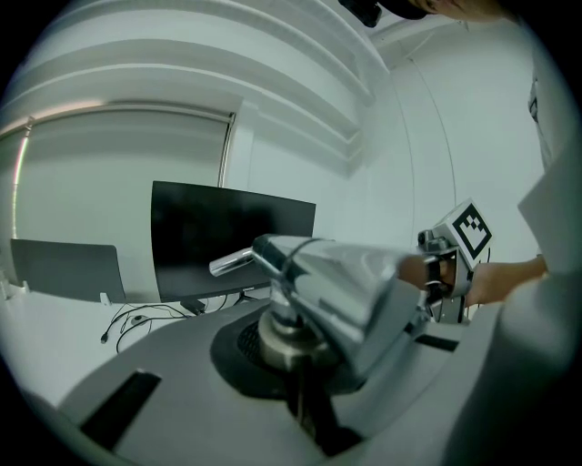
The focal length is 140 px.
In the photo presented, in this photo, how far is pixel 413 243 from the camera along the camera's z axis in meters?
0.785

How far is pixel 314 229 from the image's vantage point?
3.115ft

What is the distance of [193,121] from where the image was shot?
1.834ft

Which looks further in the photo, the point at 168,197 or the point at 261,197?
the point at 261,197

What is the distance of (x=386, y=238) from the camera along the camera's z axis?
929 millimetres

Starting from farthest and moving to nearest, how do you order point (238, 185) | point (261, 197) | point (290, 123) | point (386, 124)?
1. point (386, 124)
2. point (290, 123)
3. point (238, 185)
4. point (261, 197)

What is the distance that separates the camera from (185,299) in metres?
0.340

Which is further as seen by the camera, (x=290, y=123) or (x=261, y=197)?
(x=290, y=123)

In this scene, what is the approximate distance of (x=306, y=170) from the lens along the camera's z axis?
849 mm

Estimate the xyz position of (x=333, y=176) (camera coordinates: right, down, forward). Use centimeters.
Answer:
(32.4, -43.8, 101.3)

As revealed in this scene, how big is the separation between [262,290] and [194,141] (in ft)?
2.935

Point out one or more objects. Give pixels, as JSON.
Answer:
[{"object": "lamp", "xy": [342, 293]}]

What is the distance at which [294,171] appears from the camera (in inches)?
31.42

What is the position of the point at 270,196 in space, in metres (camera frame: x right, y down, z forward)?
(-0.076, -0.126, 0.473)

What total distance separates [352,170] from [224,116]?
1071 millimetres

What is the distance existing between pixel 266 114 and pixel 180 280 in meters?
0.901

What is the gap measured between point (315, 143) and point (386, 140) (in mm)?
627

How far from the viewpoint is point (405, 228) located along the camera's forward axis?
2.727ft
